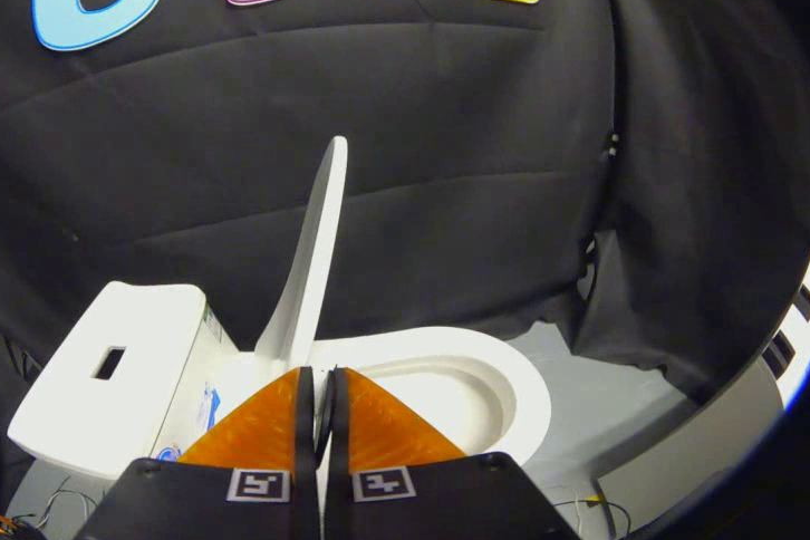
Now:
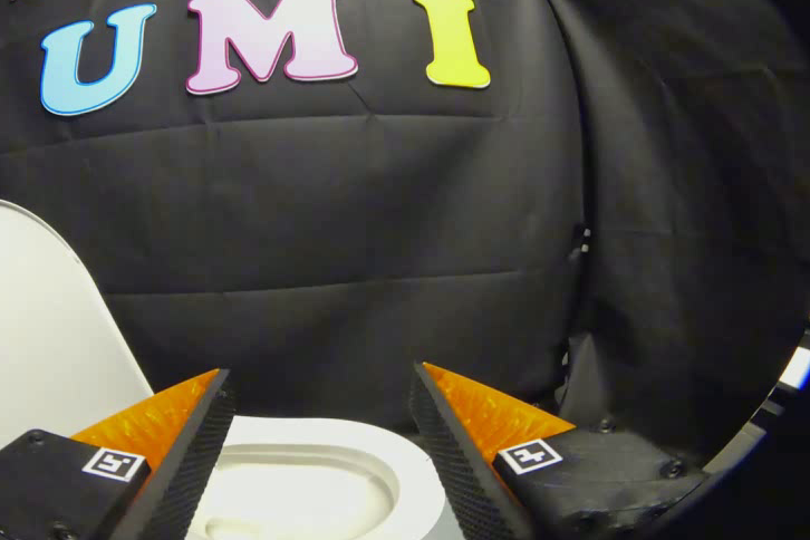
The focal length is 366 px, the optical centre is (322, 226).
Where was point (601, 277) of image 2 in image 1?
[628, 183]
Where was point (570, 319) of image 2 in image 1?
[597, 216]
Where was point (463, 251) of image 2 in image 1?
[515, 155]
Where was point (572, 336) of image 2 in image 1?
[599, 232]
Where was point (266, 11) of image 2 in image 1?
out of view
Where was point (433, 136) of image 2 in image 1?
[490, 46]
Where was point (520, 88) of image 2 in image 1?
[564, 8]
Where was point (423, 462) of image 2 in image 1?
[515, 355]
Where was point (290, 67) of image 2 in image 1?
out of view
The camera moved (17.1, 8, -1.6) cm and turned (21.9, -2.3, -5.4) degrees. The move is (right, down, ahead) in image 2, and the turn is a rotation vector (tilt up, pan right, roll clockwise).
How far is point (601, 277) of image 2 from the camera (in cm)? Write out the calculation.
Match in image 1: (628, 183)
Lens distortion: too large to triangulate
Depth by eye: about 71.4 cm
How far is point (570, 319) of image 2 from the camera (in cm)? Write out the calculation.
Match in image 1: (597, 216)
Lens distortion: too large to triangulate
Depth by eye: about 80.2 cm
